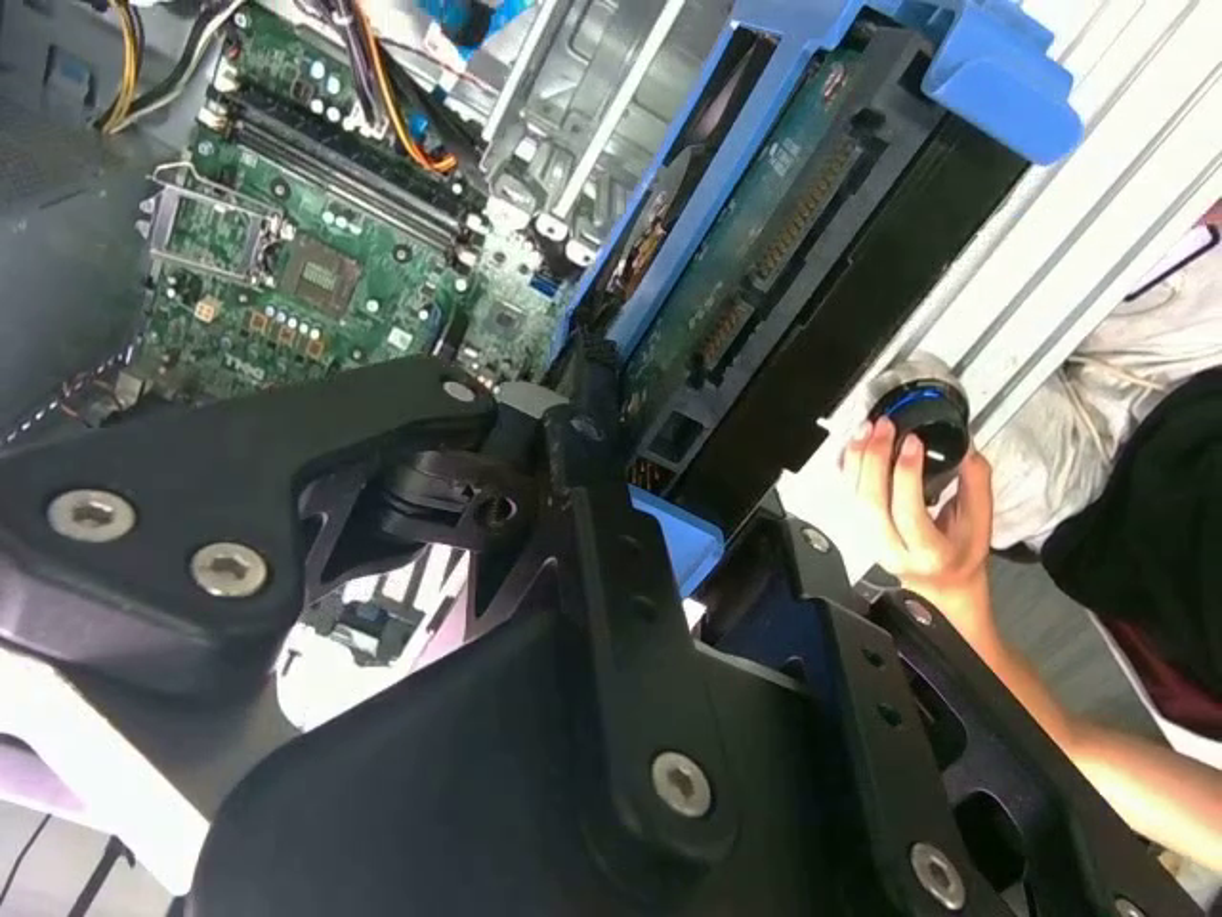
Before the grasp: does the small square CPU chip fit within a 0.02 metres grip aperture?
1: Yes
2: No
2

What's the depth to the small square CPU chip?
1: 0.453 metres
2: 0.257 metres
1

